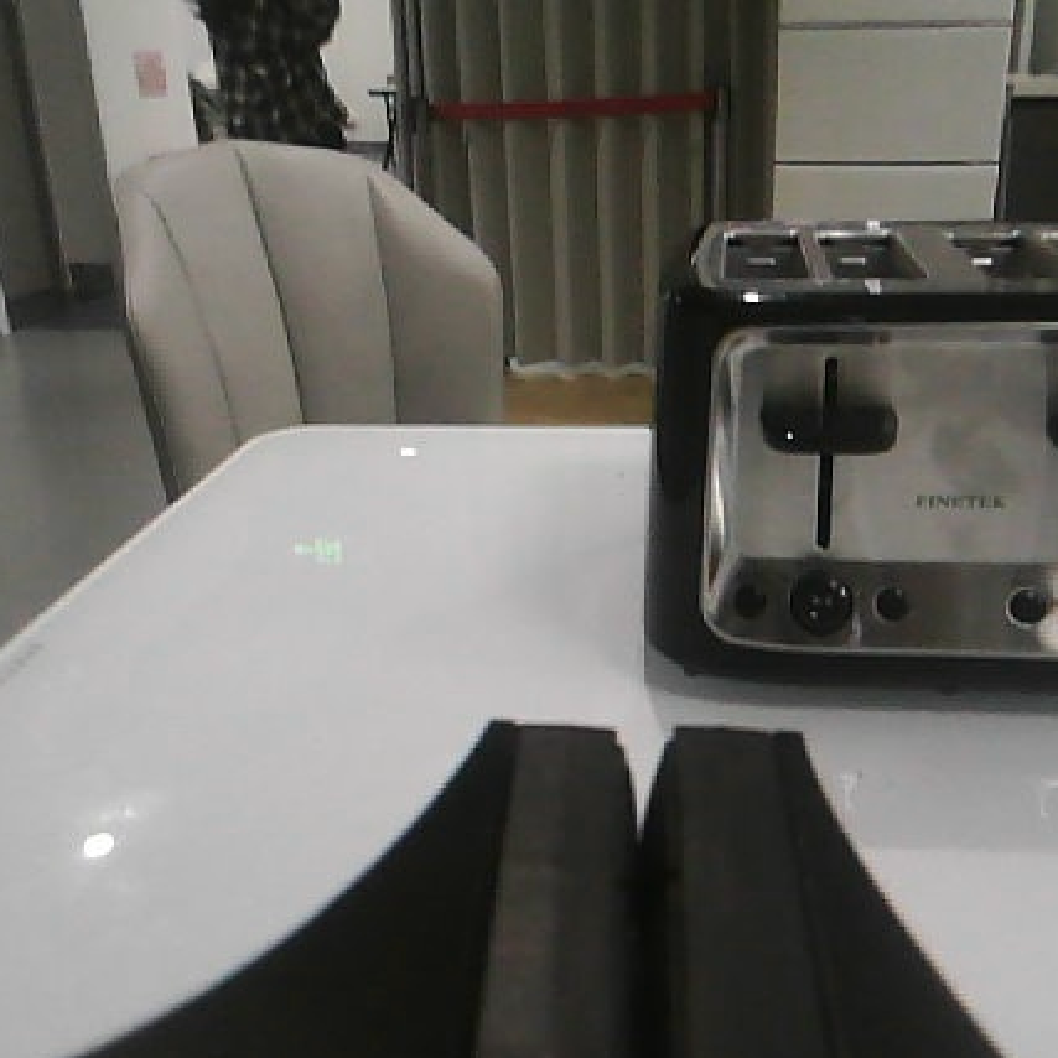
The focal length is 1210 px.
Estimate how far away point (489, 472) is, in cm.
82.8
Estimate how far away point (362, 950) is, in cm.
8.0
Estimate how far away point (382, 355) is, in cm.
161.7
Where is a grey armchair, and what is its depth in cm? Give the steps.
Location: (293, 293)
Edge pixels: (128, 334), (483, 250)
Apparent size = √((483 − 128)² + (334 − 250)²) = 365 px
Actual size ≈ 46.7 cm
Distance from the camera = focal length × actual size ÷ apparent size = 1210 × 46.7 ÷ 365 = 154.8 cm
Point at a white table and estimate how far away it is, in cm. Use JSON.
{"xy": [323, 670], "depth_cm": 56.4}
